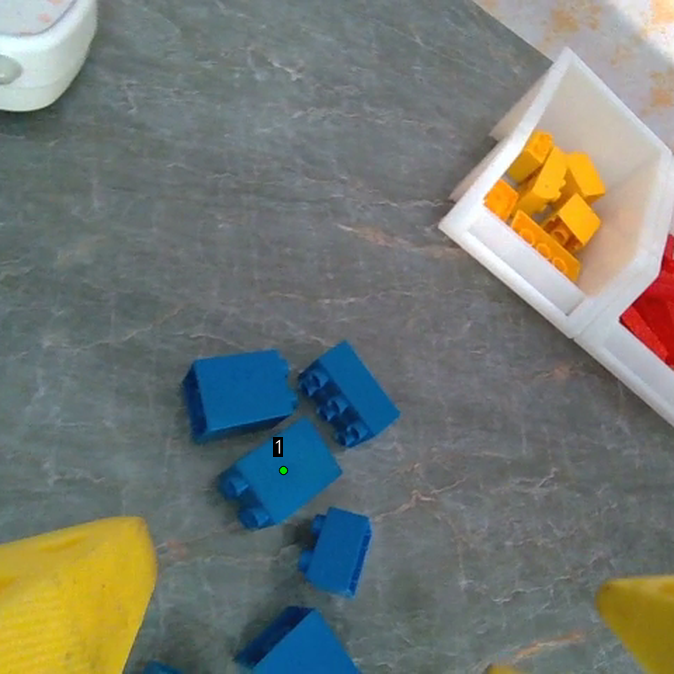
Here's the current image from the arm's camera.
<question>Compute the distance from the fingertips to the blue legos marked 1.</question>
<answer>159 millimetres.</answer>
